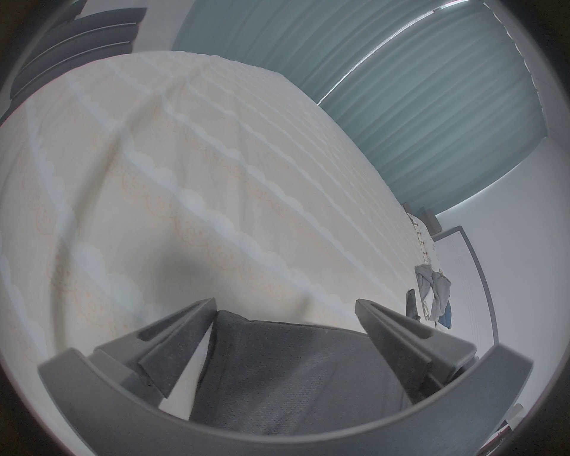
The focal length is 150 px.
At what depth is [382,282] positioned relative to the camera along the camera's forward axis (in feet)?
0.815

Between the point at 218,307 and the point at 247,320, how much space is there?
0.022 meters

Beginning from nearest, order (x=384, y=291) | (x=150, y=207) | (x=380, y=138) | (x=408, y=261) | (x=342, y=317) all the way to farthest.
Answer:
(x=150, y=207)
(x=342, y=317)
(x=384, y=291)
(x=408, y=261)
(x=380, y=138)

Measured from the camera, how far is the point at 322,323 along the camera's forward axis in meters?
0.132

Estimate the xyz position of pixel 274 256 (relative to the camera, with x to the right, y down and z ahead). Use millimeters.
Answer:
(-8, 25, 133)

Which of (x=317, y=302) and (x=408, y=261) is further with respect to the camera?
(x=408, y=261)

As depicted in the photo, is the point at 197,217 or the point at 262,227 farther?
the point at 262,227

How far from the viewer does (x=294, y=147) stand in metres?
0.254

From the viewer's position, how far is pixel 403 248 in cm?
50.2

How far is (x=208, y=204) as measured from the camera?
114 millimetres

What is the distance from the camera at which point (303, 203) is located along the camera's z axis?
19.4cm

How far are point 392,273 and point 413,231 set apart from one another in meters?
1.010

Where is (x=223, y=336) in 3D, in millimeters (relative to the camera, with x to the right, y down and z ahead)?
(-36, 65, 77)

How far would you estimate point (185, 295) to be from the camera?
79 mm

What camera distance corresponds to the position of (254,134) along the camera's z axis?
0.199m

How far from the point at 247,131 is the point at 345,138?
739 millimetres

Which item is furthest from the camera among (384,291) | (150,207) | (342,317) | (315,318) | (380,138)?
(380,138)

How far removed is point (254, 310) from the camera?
0.334 feet

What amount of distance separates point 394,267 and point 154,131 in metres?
0.499

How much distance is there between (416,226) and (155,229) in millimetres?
1603

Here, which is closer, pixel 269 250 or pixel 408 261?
pixel 269 250

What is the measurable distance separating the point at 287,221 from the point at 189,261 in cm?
10.1

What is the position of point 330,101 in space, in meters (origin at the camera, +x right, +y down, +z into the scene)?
(0.346, -0.944, 0.917)
